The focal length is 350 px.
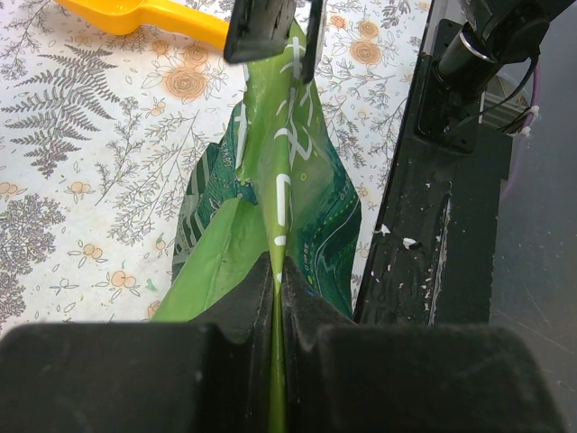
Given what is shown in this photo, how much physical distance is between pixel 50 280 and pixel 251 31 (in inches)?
11.06

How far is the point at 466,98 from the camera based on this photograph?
41.4cm

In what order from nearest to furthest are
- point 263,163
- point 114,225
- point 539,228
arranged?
point 263,163 → point 114,225 → point 539,228

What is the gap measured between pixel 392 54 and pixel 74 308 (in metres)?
0.44

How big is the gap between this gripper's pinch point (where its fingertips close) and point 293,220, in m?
0.03

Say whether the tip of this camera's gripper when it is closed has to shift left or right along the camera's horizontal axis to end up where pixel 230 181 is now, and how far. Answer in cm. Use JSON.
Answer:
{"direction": "left", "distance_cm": 3.0}

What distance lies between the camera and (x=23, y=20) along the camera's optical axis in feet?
1.23

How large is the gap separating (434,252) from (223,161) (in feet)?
0.76

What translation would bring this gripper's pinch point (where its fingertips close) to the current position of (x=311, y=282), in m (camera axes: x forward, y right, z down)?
(0.036, 0.017, 0.015)

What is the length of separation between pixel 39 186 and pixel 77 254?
7.6 cm

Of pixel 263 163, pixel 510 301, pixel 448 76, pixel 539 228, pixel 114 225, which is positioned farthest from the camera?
pixel 448 76

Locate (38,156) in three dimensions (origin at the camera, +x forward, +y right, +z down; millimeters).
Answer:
(319, -222, -58)

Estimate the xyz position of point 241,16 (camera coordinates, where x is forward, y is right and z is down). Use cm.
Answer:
(7.9, -0.9, -4.6)

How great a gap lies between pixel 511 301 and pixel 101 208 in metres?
0.39

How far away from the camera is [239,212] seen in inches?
6.98

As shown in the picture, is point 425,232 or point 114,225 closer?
point 114,225

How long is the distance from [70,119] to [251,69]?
0.26 metres

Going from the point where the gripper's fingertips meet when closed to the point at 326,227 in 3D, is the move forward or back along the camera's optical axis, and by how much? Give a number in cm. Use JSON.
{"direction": "forward", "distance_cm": 5.4}

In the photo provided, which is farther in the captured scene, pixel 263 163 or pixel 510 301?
pixel 510 301

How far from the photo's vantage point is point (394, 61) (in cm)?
43.1

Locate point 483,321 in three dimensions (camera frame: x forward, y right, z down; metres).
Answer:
(0.323, 0.187, 0.094)

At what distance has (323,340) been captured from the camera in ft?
0.11

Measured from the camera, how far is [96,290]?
28.5cm

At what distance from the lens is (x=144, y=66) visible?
374mm

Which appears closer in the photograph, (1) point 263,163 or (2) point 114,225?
(1) point 263,163

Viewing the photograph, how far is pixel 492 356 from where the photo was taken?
3.1 cm

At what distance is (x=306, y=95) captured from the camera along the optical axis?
16.9cm
